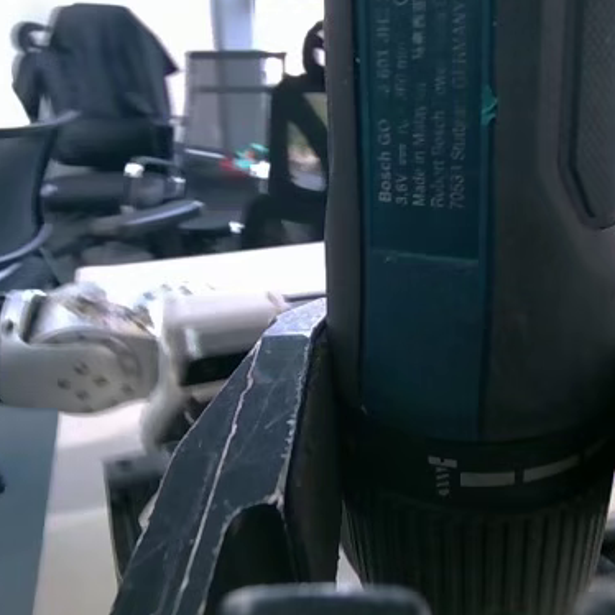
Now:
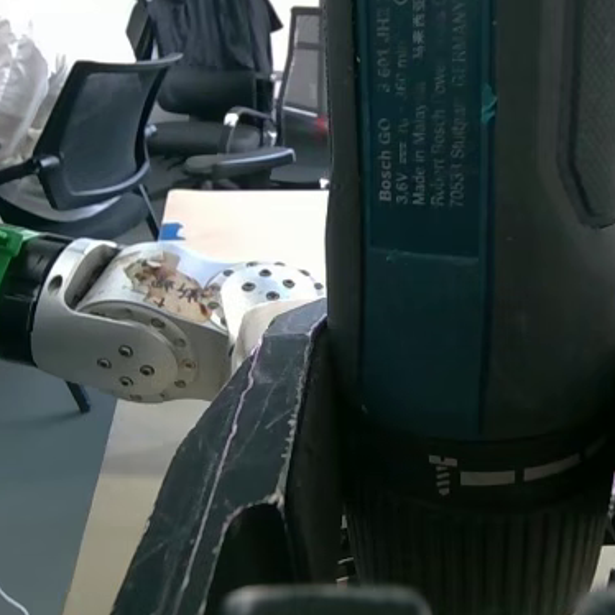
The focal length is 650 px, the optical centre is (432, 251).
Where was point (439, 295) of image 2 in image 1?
on the gripper
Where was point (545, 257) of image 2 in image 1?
on the gripper
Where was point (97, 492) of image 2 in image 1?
[40, 590]
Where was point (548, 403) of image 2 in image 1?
on the gripper
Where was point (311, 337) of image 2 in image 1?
on the gripper
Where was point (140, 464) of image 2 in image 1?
[79, 556]
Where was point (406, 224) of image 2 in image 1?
on the gripper
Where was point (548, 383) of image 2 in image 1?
on the gripper
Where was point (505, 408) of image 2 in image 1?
on the gripper
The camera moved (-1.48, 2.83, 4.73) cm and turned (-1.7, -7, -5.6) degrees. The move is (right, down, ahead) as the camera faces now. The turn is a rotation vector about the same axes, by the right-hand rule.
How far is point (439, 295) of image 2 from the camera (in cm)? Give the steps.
Match in image 1: it moves with the camera, so can't triangulate
Estimated depth: about 6.7 cm
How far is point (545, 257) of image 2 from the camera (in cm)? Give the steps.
Match in image 1: it moves with the camera, so can't triangulate
Estimated depth: about 6.5 cm
